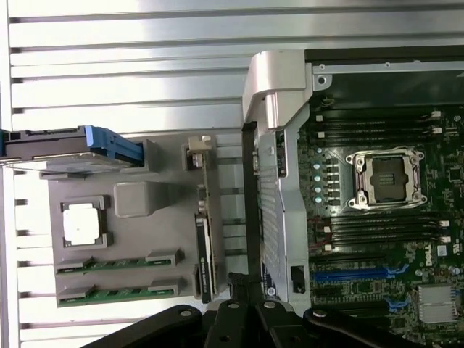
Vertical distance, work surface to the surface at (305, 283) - 168 mm
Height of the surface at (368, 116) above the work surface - 23 mm
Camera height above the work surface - 376 mm
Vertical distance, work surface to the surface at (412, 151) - 23 mm
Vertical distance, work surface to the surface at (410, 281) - 19 mm
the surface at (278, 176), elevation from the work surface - 154 mm
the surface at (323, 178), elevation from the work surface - 22 mm
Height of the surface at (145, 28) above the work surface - 0 mm
